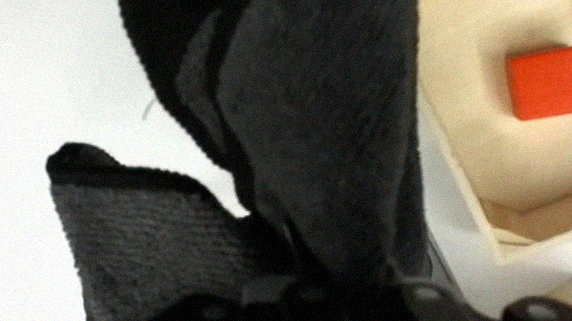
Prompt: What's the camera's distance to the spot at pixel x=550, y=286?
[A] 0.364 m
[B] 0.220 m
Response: [A]

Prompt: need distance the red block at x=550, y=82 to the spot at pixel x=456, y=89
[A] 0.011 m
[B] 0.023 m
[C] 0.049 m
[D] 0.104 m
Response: [C]

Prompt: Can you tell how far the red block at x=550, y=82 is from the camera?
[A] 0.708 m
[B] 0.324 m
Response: [B]

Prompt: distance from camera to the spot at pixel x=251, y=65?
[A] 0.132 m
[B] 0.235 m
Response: [A]

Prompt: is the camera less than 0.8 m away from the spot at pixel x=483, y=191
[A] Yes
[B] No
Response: [A]

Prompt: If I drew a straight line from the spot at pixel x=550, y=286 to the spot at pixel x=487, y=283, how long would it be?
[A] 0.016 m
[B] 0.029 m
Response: [B]

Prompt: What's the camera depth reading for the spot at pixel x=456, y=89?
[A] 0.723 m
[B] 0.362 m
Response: [B]

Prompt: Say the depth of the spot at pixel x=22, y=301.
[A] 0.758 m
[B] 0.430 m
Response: [B]

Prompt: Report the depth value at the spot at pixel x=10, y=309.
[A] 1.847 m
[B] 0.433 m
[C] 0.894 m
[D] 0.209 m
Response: [B]

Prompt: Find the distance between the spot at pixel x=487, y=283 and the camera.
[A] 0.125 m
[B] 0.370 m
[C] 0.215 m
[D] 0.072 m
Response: [B]

